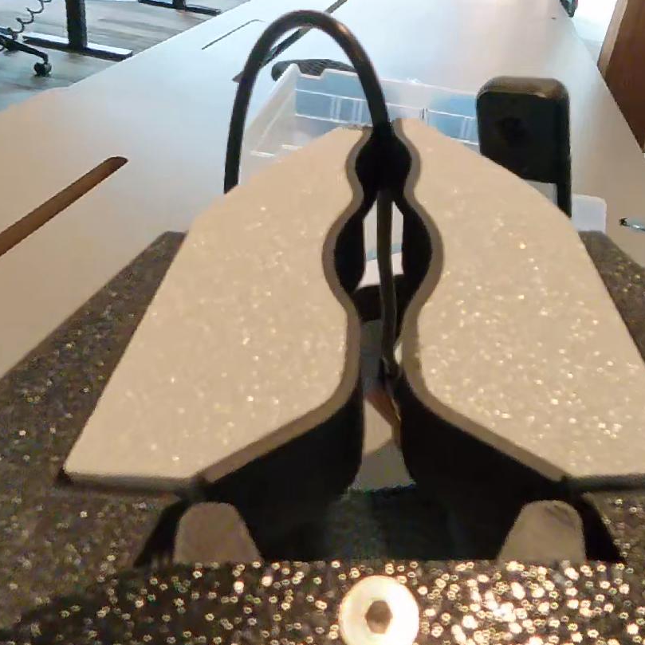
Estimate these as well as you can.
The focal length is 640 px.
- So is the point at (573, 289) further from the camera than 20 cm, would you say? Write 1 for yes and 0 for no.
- 0
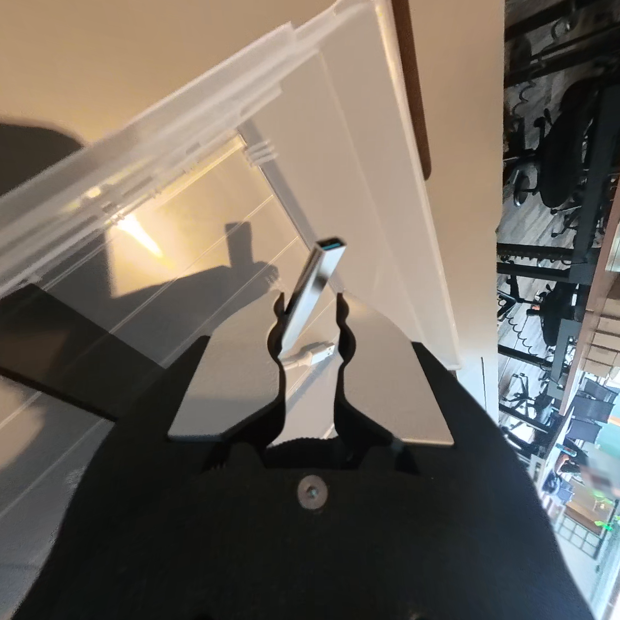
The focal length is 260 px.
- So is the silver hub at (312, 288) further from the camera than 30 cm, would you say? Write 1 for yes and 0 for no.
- 0
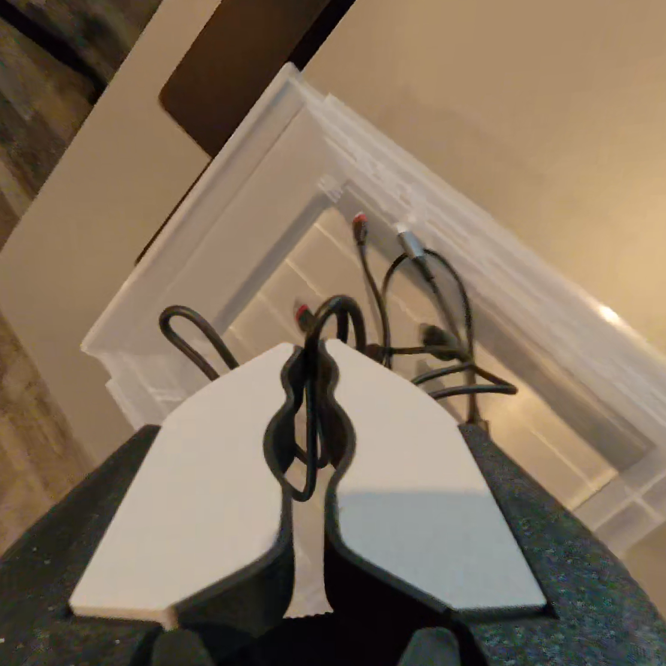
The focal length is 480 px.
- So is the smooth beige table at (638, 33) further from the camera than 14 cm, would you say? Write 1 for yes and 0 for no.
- 1
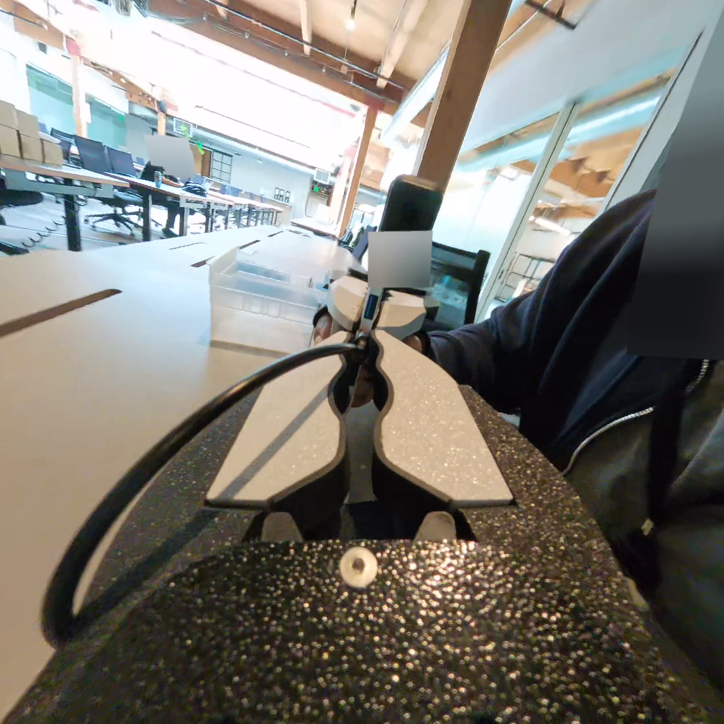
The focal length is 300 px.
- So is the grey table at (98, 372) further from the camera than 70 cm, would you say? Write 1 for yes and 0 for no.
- 0
